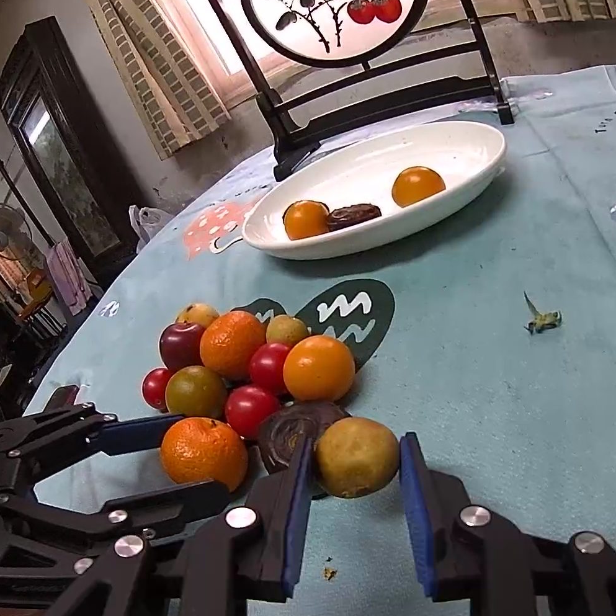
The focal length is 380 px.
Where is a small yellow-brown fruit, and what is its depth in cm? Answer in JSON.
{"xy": [358, 463], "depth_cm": 11.0}
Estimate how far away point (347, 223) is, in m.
0.268
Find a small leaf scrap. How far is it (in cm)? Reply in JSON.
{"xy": [541, 319], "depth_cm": 16.9}
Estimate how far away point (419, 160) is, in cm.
37.0
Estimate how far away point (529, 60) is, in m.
0.764
